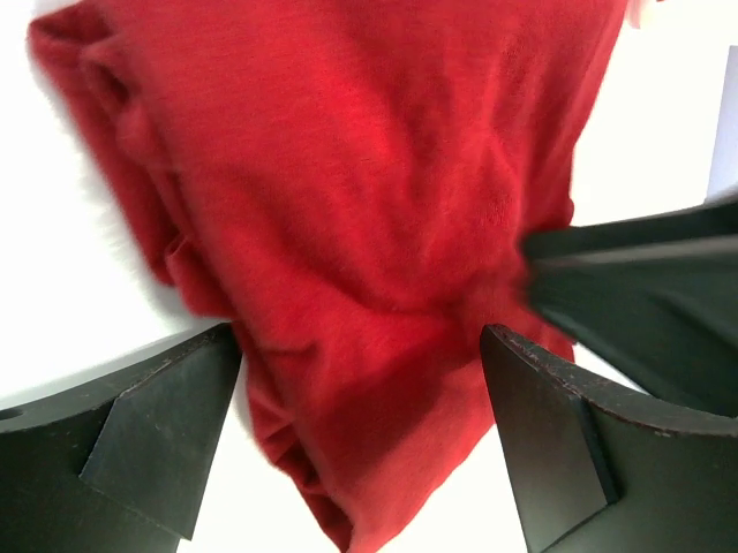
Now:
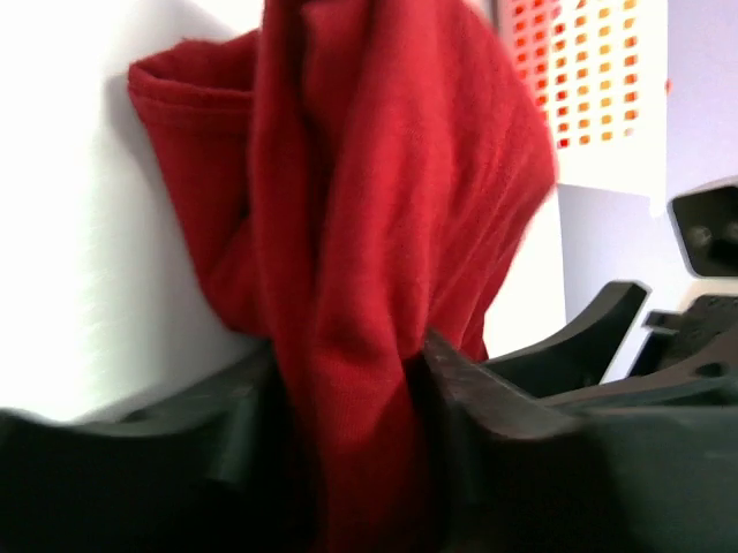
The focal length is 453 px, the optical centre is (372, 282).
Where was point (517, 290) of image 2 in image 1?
[623, 187]
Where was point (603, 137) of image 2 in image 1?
out of view
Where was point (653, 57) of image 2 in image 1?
out of view
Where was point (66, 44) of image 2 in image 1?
out of view
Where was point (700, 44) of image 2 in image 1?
out of view
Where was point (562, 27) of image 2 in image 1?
out of view
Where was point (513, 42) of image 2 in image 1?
out of view
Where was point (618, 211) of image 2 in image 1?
out of view
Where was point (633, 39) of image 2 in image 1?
out of view
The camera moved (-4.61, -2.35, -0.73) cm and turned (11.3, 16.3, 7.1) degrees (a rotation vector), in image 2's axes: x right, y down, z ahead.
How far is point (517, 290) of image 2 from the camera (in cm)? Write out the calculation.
In image 1: (623, 187)
Lens distortion: small
Without the rotation = (623, 187) rotated by (-11.3, -16.3, -7.1) degrees = (464, 264)
Shift in x = 464 − 517 = -53 px
Pixels from centre = 464 − 372 = 92 px
Depth = (focal length × move right − pixels from centre × move ahead) ÷ shift = (453 × (-4.61) − 92 × (-0.73)) ÷ (-53) = (-2088.33 − (-67.16)) ÷ (-53) = -2021.17 ÷ (-53) = 38.1 cm
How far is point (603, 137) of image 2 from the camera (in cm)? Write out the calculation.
In image 1: out of view, so can't triangulate
Estimated depth ≈ 28.8 cm
